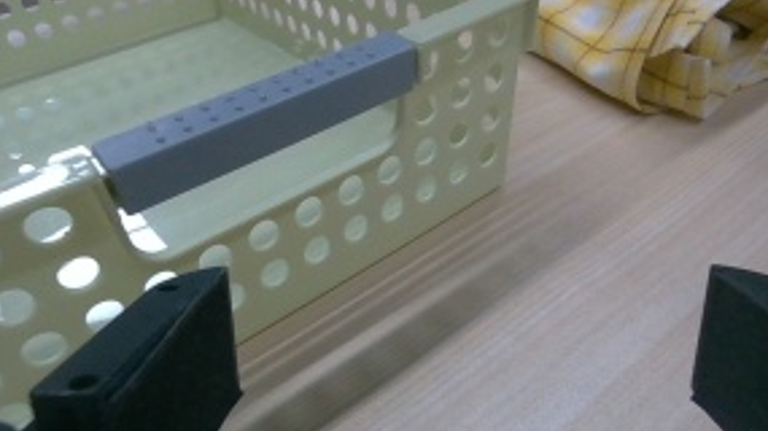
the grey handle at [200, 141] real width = 15 millimetres
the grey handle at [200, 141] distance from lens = 121 millimetres
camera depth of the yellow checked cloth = 242 millimetres
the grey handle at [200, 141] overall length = 77 millimetres
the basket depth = 303 millimetres
